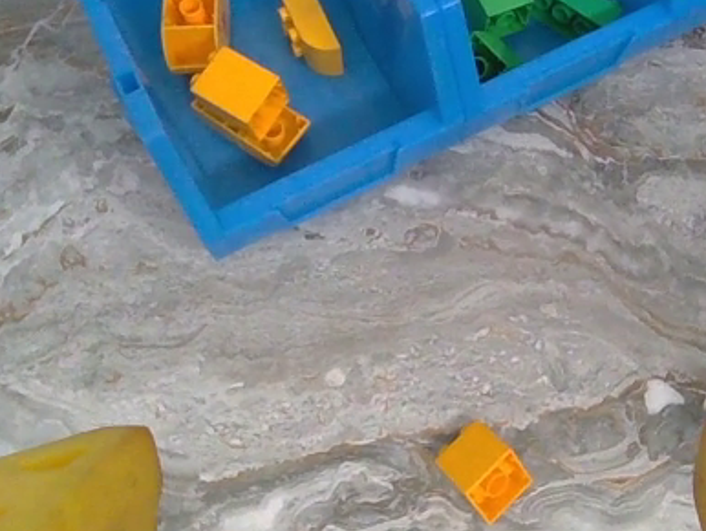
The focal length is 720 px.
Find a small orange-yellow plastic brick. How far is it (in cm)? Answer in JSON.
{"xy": [481, 462], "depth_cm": 35.5}
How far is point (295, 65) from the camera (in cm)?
45.8
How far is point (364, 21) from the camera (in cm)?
44.2
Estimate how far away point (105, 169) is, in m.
0.43
